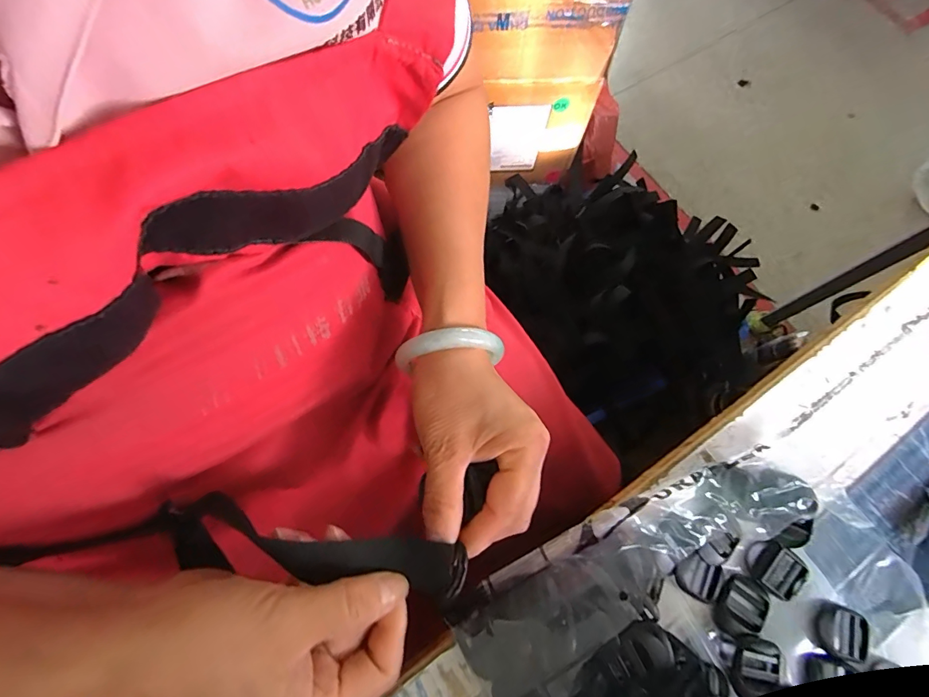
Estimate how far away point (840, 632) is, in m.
0.286
